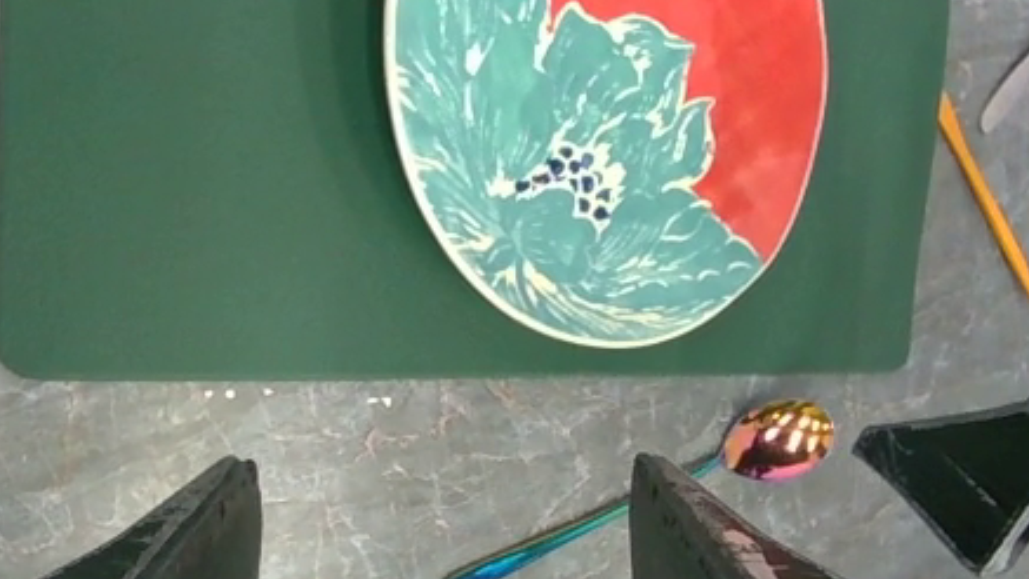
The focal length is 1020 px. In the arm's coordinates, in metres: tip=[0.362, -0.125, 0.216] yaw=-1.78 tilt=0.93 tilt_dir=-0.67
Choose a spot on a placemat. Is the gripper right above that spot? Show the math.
Placemat: pixel (213, 238)
Spot straight below the gripper: (115, 361)
Offset right in the image ~ 0.032 m
Offset up in the image ~ 0.039 m
Image right, in the arm's axes = (cos(yaw), sin(yaw)) = (cos(-1.78), sin(-1.78)) = (-0.208, -0.978)
Image up, in the arm's axes = (-sin(yaw), cos(yaw)) = (0.978, -0.208)
Move = offset right * image right + offset up * image up = 0.032 * (-0.208, -0.978) + 0.039 * (0.978, -0.208) = (0.031, -0.039) m
Target = tip + move = (0.362, -0.125) + (0.031, -0.039) = (0.393, -0.164) m
Length of the move = sqrt(0.031**2 + (-0.039)**2) = 0.050 m
Lined up (within 0.02 m)? 0.050 >= 0.02, so no
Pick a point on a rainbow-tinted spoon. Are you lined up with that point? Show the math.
Rainbow-tinted spoon: pixel (780, 434)
Spot straight below the gripper: (115, 361)
Offset right in the image ~ 0.293 m
Offset up in the image ~ -0.048 m
Image right, in the arm's axes = (cos(yaw), sin(yaw)) = (cos(-1.78), sin(-1.78)) = (-0.208, -0.978)
Image up, in the arm's axes = (-sin(yaw), cos(yaw)) = (0.978, -0.208)
Move = offset right * image right + offset up * image up = 0.293 * (-0.208, -0.978) + (-0.048) * (0.978, -0.208) = (-0.108, -0.277) m
Target = tip + move = (0.362, -0.125) + (-0.108, -0.277) = (0.254, -0.402) m
Length of the move = sqrt((-0.108)**2 + (-0.277)**2) = 0.297 m
Lined up (within 0.02 m)? 0.297 >= 0.02, so no
